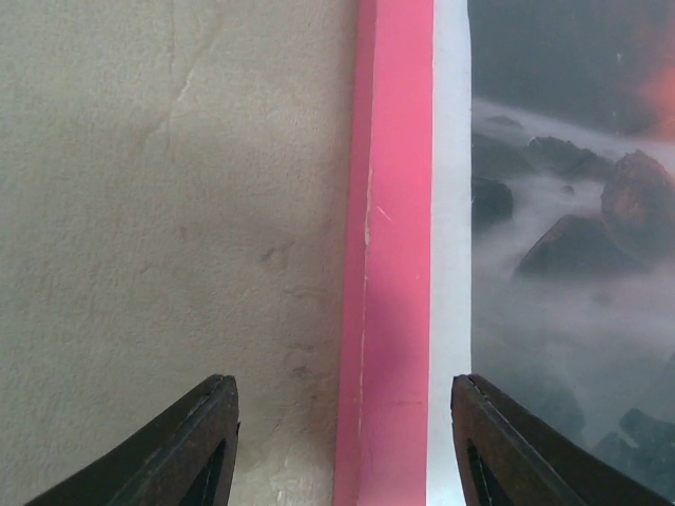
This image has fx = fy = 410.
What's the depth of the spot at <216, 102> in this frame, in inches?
5.0 in
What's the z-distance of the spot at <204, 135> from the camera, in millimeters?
123 mm
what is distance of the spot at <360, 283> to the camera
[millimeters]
113 mm
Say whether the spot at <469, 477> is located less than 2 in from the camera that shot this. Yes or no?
no
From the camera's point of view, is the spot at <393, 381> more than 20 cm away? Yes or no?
no
